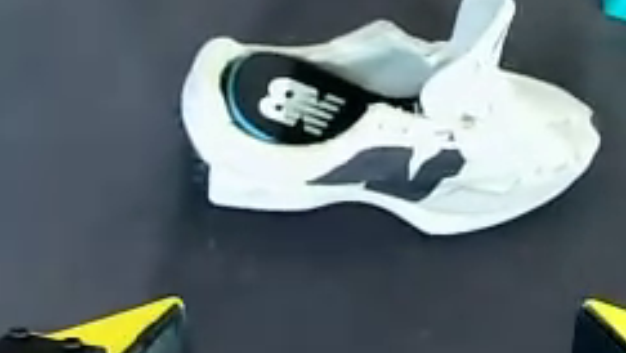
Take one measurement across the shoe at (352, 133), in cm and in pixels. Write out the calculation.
True size ≈ 24.8 cm
Endpoints: (208, 168), (554, 85)
Size in pixels = √((554 - 208)² + (168 - 85)²) = 356 px
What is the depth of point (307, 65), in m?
0.340
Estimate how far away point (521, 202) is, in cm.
36.3
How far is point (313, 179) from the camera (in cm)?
32.9
